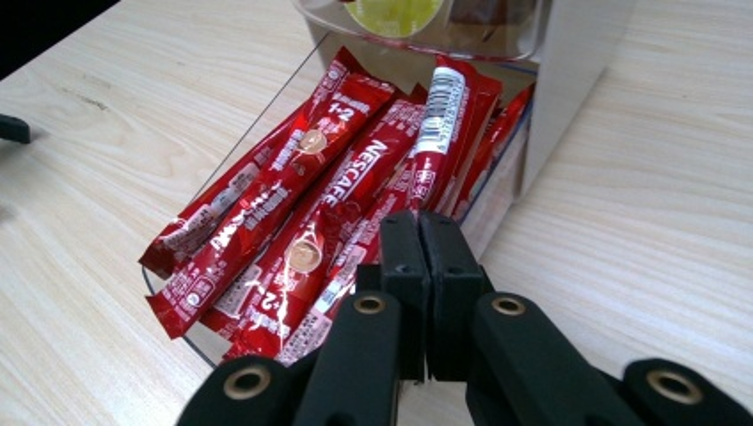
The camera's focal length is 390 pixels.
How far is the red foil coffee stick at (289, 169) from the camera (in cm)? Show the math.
True span ≈ 14.9 cm
Edges: (160, 322), (368, 77)
Apparent span = √((368 - 160)² + (322 - 77)²) = 321 px
Distance = focal length × true span / apparent span = 390 × 14.9 / 321 = 18.1 cm
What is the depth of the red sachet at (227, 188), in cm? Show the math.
True span ≈ 14.4 cm
Edges: (151, 270), (351, 56)
Apparent span = √((351 - 151)² + (270 - 56)²) = 293 px
Distance = focal length × true span / apparent span = 390 × 14.4 / 293 = 19.2 cm
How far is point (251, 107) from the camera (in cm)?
32.6
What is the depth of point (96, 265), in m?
0.27
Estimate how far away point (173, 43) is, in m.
0.42
